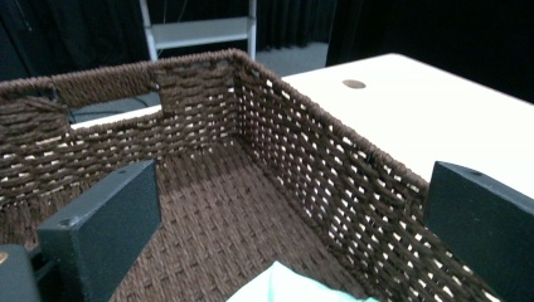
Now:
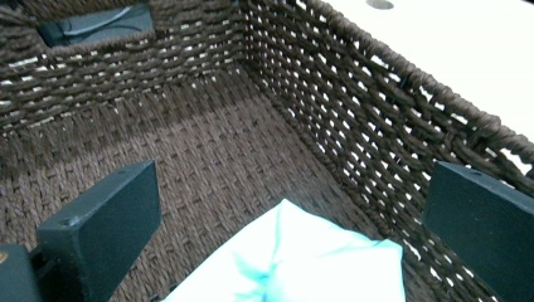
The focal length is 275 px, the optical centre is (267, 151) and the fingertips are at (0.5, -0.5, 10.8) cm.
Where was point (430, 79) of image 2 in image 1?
[387, 157]
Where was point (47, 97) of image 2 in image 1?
[61, 169]
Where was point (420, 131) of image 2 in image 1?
[385, 198]
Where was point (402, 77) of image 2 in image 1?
[367, 154]
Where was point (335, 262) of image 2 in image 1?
out of view
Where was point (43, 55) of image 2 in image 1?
[66, 134]
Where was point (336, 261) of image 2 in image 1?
out of view
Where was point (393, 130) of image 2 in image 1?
[365, 197]
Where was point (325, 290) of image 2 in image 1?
out of view
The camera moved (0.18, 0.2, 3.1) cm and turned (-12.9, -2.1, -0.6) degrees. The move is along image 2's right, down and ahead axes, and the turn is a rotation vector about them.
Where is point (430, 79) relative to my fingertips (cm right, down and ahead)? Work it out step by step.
In image 1: (387, 157)
Lens distortion: small
Without the rotation = (387, 157) rotated by (12.9, 2.1, 0.6) degrees = (402, 95)
Disparity in x = 402 - 430 = -28 px
Pixels from centre = 402 - 267 = 135 px
Depth = (focal length * move right - pixels from centre * move ahead) / disparity = (275 * 0.18 - 135 * 3.1) / (-28) = (49.5 - 418.5) / (-28) = -369 / (-28) = 13.2 cm
Right of the camera = (x - centre x) * depth / focal length = (430 - 267) * 13.2 / 275 = 7.8 cm
Down from the camera = (y - centre y) * depth / focal length = (79 - 151) * 13.2 / 275 = -3.5 cm
From the fingertips = (right, down, depth) - fingertips = (7.8, -3.5, 13.2) - (0.5, -0.5, 10.8) = (7.3, -3.0, 2.4) cm
If I closed now, would that point be between the fingertips? no
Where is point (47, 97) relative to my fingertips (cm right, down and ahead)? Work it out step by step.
In image 1: (61, 169)
Lens distortion: small
Without the rotation = (61, 169) rotated by (12.9, 2.1, 0.6) degrees = (74, 105)
Disparity in x = 74 - 47 = 27 px
Pixels from centre = 74 - 267 = -193 px
Depth = (focal length * move right - pixels from centre * move ahead) / disparity = (275 * 0.18 - (-193) * 3.1) / 27 = (49.5 - (-598.3)) / 27 = 647.8 / 27 = 24.0 cm
Right of the camera: about -19.5 cm
Down from the camera: about -4.7 cm
From the fingertips = (right, down, depth) - fingertips = (-19.5, -4.7, 24.0) - (0.5, -0.5, 10.8) = (-20.0, -4.2, 13.2) cm
If I closed now, would that point be between the fingertips? no
